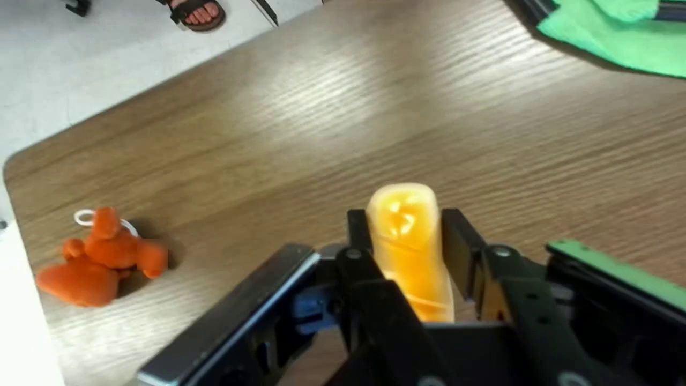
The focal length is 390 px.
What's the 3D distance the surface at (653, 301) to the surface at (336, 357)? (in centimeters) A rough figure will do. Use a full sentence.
A string stretched from the surface at (653, 301) to the surface at (336, 357) would measure 21 centimetres.
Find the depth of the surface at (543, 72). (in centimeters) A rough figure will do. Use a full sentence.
In camera coordinates, the surface at (543, 72) has a depth of 25 centimetres.
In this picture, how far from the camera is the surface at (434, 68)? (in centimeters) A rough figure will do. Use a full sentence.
The camera sees the surface at (434, 68) at a depth of 26 centimetres.
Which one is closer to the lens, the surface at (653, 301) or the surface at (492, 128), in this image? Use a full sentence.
Comparing how far the surface at (653, 301) and the surface at (492, 128) are from the camera, the nearer is the surface at (653, 301).
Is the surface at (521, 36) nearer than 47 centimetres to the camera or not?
Yes.
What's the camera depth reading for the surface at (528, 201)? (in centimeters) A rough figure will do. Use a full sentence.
From the lens, the surface at (528, 201) is about 25 centimetres away.
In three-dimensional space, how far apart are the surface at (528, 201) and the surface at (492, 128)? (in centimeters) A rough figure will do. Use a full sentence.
The straight-line distance between the surface at (528, 201) and the surface at (492, 128) is 5 centimetres.
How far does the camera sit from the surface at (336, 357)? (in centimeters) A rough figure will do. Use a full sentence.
Judging by eye, the surface at (336, 357) is 27 centimetres from the camera.
